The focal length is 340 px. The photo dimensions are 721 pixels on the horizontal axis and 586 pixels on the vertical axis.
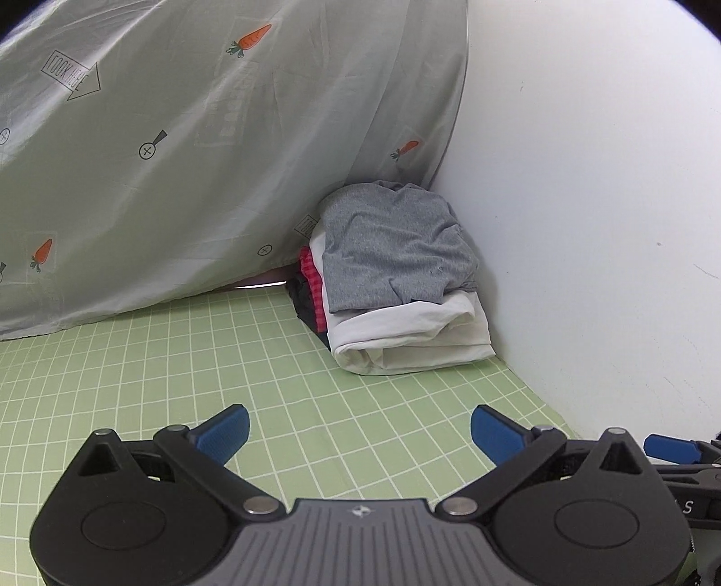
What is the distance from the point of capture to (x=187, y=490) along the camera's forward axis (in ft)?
0.20

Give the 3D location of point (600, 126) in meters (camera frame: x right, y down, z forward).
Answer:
(0.291, -0.245, 0.272)

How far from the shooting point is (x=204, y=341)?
1.607 ft

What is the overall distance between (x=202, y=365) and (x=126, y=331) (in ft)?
0.62

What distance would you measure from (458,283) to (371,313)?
133 mm

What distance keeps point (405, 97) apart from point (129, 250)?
52.9 centimetres

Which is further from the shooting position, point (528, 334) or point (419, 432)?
point (528, 334)

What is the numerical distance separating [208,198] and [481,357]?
0.49 m

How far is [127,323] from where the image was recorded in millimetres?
501

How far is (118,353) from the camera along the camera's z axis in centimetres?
43.4

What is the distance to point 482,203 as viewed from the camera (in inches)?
19.90

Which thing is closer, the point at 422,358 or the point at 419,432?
the point at 419,432

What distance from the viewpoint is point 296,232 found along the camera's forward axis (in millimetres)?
599

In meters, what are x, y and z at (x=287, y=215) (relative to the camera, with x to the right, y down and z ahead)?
(-0.123, -0.196, 0.548)

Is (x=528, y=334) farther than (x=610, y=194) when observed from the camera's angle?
Yes

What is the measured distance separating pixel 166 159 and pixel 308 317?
0.35 metres

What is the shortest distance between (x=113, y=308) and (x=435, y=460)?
57.8 cm

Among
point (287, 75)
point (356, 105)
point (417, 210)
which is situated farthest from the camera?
point (417, 210)

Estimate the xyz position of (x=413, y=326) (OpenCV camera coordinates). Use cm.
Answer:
(6.9, -0.4, 42.3)

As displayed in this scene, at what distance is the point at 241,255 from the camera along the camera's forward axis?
1.823 ft

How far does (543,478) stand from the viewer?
7.5 centimetres

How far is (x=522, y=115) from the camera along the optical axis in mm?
378

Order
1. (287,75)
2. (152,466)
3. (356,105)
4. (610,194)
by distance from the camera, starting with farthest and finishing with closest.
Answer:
(356,105) > (287,75) > (610,194) > (152,466)
